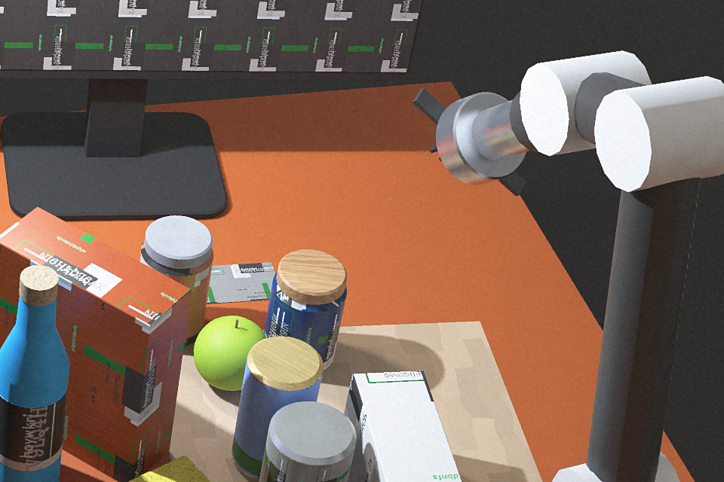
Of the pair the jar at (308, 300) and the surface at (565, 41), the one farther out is the surface at (565, 41).
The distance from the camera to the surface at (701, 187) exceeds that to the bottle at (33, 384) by 182 centimetres.
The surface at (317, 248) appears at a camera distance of 204 centimetres.
